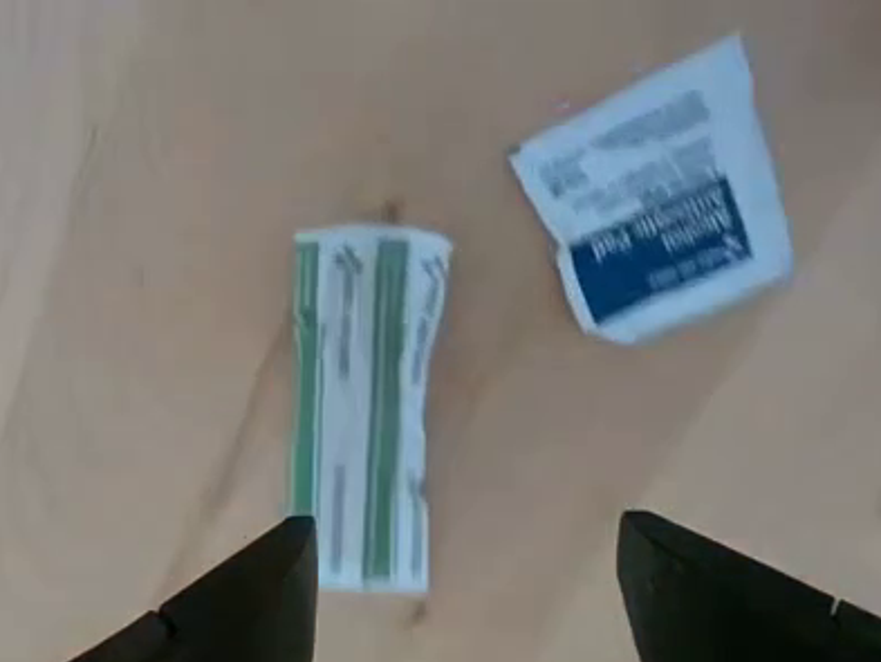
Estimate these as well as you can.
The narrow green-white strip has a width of 1.1 in.
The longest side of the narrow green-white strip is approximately 3.5 in.
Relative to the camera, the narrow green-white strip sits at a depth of 6.5 in.
